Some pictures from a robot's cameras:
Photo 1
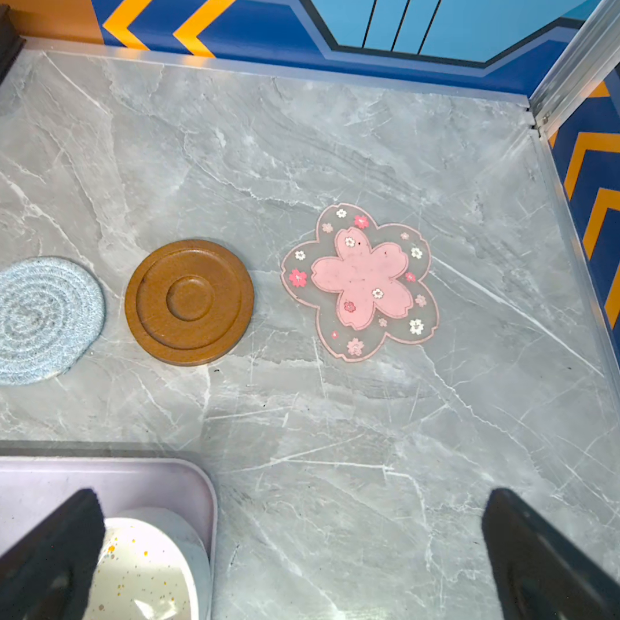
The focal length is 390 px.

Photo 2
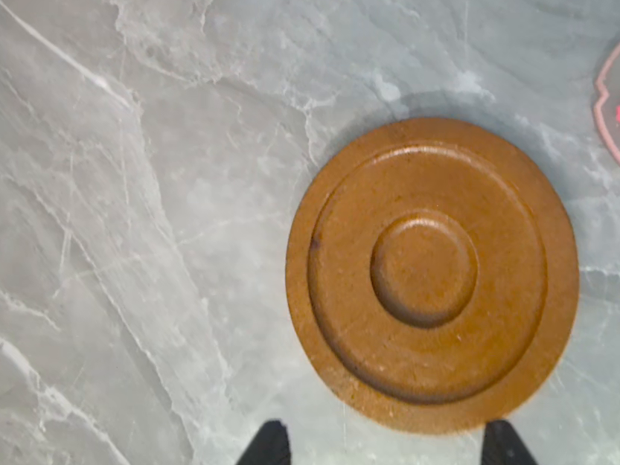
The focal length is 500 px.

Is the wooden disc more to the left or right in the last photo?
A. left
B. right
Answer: B
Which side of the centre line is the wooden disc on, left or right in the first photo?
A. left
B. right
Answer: A
